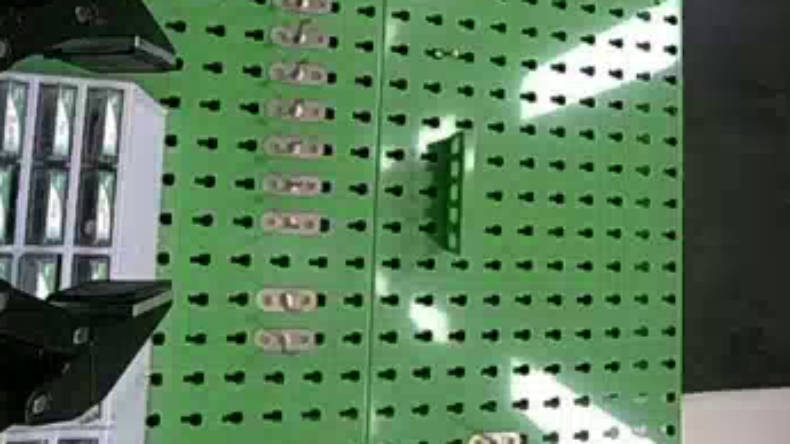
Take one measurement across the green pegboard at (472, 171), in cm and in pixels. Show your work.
True size ≈ 85.1 cm
Opposite edges: (168, 171), (681, 171)
Size in the image = 681 − 168 = 513 px
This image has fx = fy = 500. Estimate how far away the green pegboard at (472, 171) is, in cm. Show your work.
Distance from the camera = focal length × true size ÷ size in the image = 500 × 85.1 ÷ 513 = 82.9 cm
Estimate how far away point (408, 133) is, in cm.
77.8
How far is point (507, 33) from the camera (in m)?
0.82
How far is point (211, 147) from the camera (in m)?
0.74
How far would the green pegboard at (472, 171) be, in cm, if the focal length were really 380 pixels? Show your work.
Distance from the camera = focal length × true size ÷ size in the image = 380 × 85.1 ÷ 513 = 63.0 cm
